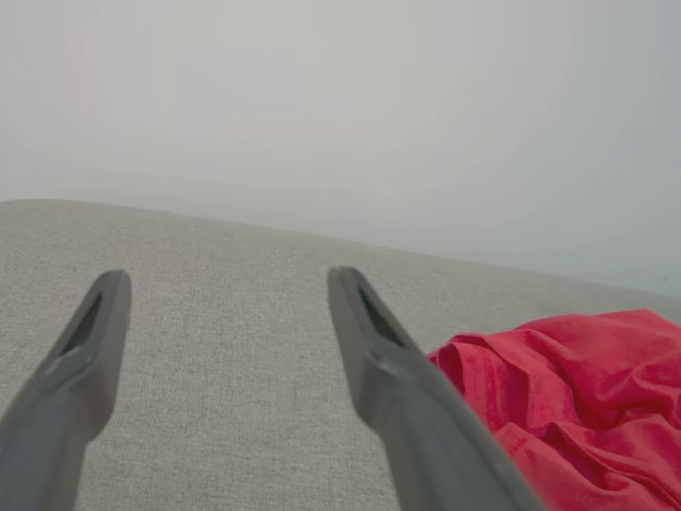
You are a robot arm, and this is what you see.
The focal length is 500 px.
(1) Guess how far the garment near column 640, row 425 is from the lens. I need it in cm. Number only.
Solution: 28.1
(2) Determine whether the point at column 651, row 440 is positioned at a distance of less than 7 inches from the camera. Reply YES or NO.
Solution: NO.
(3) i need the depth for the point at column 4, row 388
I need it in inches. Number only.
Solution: 10.4
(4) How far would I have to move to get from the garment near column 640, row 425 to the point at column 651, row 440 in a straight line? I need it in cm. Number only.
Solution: 1.3
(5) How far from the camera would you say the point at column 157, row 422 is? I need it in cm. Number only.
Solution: 27.1
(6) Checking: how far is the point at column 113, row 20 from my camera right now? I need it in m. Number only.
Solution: 0.516
